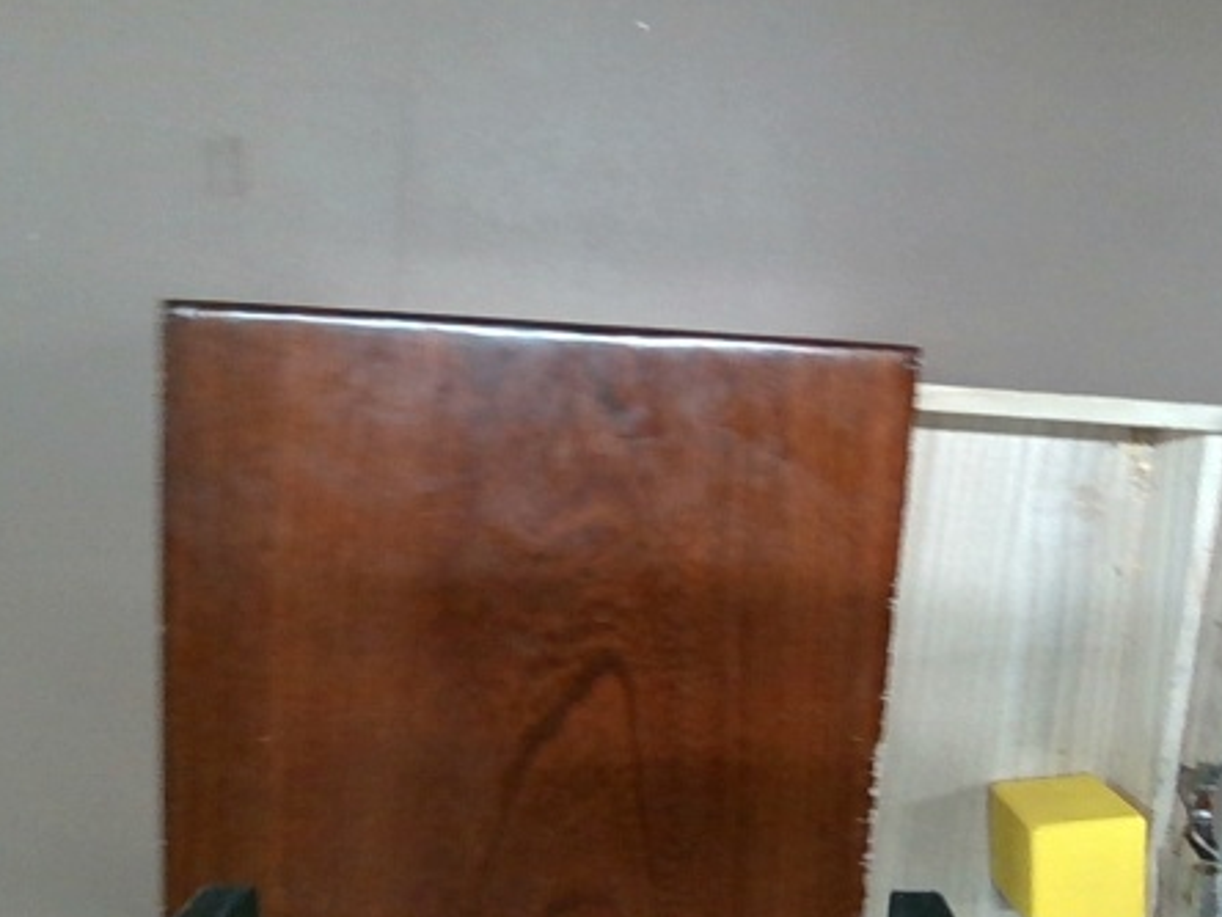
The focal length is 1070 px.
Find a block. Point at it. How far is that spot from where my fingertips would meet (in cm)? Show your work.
Where the fingertips would meet: at (577, 916), depth: about 16.4 cm
Block: at (1066, 838), depth: about 43.8 cm
Ahead = object depth - fingertip depth = 43.8 - 16.4 = 27.4 cm
Right of the fingertips: about 18.4 cm
Down from the fingertips: about 7.2 cm
Distance = sqrt(ahead^2 + right^2 + down^2) = sqrt(27.4^2 + 18.4^2 + 7.2^2) = 33.8 cm
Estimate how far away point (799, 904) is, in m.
0.391
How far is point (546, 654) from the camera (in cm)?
37.5
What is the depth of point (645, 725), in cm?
37.9
